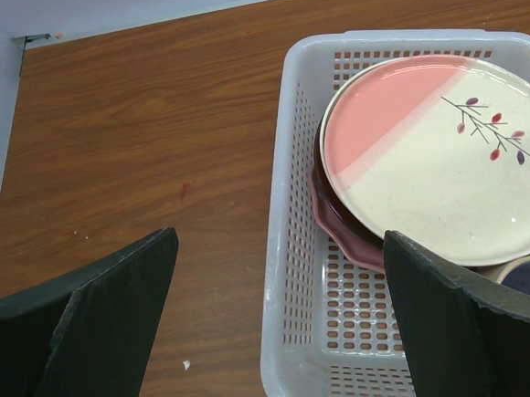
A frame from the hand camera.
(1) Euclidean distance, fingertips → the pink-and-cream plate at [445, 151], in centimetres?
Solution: 21.2 centimetres.
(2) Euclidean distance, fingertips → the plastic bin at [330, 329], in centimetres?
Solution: 23.4 centimetres.
